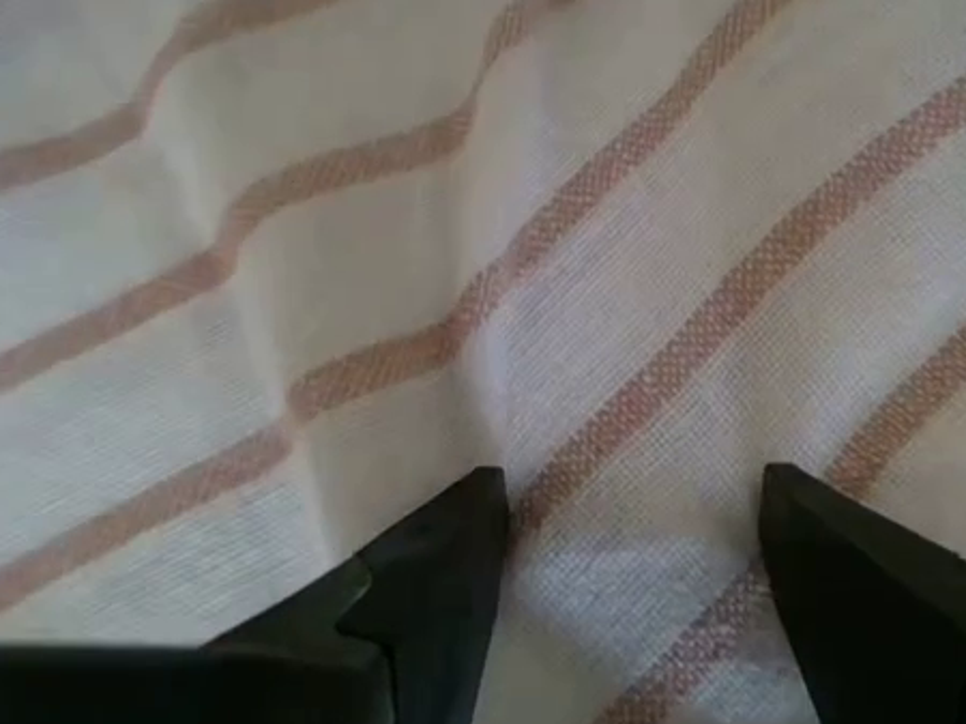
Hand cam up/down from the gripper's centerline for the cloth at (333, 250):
Up.
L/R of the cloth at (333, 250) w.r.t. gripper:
Left.
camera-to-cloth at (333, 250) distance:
11 cm.
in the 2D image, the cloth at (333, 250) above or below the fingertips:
Above.
